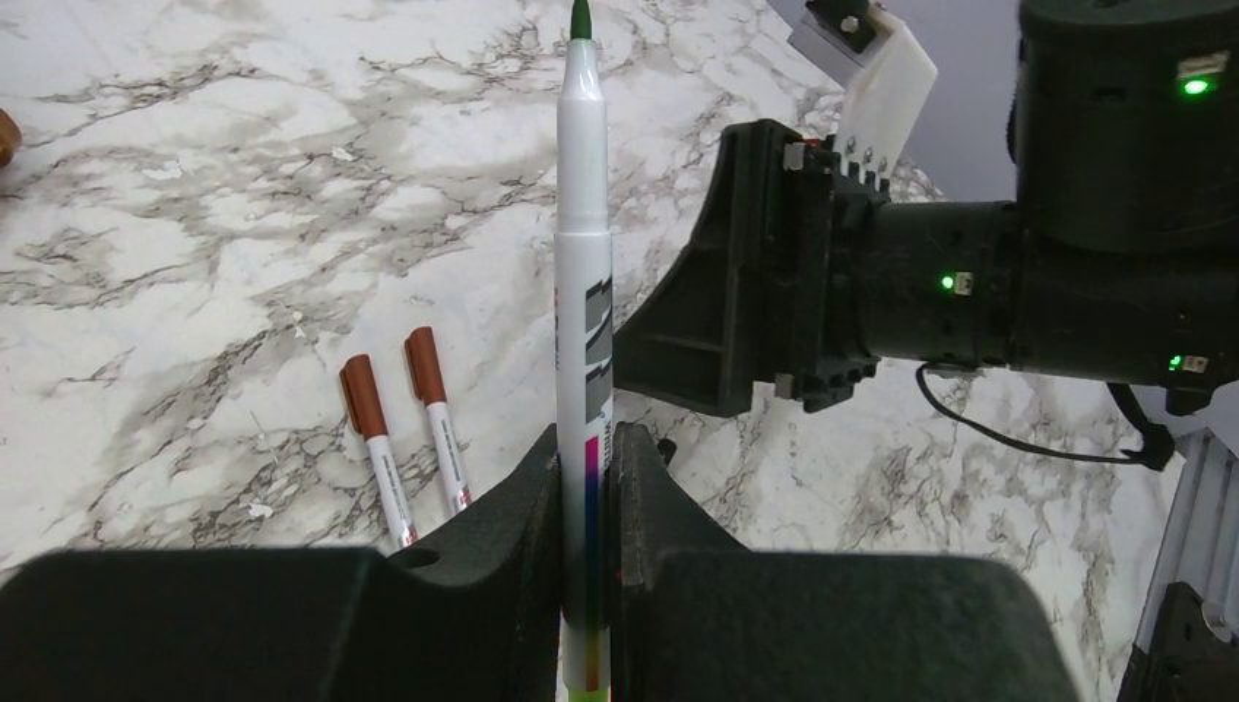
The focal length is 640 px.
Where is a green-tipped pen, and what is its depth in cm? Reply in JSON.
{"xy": [582, 32], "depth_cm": 9.9}
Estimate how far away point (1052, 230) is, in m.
0.17
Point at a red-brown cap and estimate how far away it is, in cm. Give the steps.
Pixel: (358, 373)
Endpoints: (352, 358), (372, 438)
Apparent size = sqrt((372 - 352)^2 + (438 - 358)^2) = 82 px
Real size: about 3.9 cm
Distance from the camera = focal length * real size / apparent size = 640 * 3.9 / 82 = 30.4 cm
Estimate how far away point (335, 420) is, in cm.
29.1
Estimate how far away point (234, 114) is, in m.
0.34
